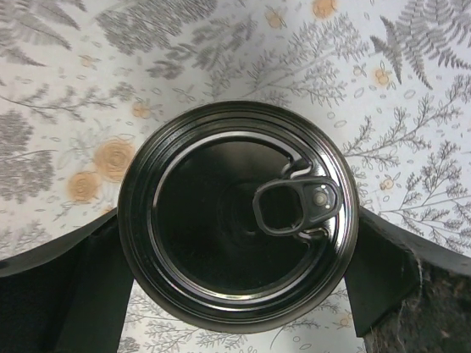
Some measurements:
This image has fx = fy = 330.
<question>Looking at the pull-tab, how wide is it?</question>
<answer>about 2.0 centimeters</answer>
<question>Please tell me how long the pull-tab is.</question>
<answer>about 3.2 centimeters</answer>
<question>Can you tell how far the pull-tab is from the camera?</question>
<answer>about 12.2 centimeters</answer>
